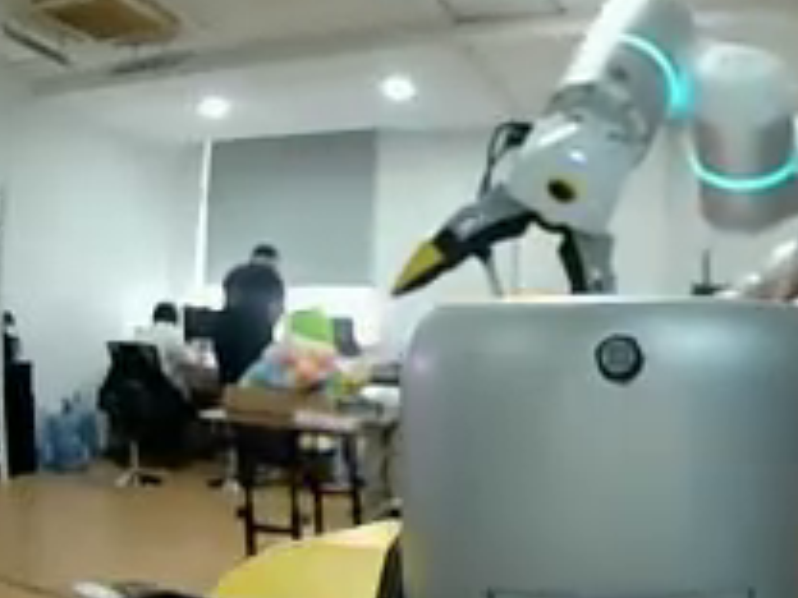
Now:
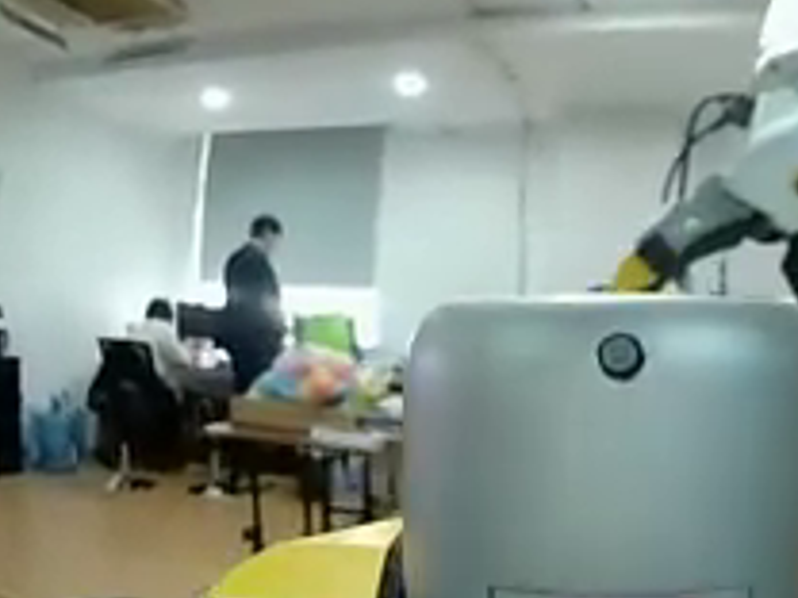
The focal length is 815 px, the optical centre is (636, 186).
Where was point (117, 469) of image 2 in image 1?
[127, 467]
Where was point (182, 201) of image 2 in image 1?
[185, 207]
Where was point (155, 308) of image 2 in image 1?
[161, 312]
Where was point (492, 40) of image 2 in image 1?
[474, 45]
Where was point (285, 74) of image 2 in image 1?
[279, 83]
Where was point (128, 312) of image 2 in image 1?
[135, 316]
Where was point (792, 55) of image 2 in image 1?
[573, 87]
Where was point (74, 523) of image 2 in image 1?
[86, 516]
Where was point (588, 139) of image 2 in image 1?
hidden
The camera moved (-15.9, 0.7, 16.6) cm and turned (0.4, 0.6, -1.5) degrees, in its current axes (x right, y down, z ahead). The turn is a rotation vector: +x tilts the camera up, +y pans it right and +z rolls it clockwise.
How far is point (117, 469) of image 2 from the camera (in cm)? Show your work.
In image 1: (127, 467)
Lens distortion: too large to triangulate
Depth by eye ≈ 401.2 cm
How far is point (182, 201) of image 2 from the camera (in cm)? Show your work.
In image 1: (185, 207)
Lens distortion: too large to triangulate
Depth by eye ≈ 526.7 cm
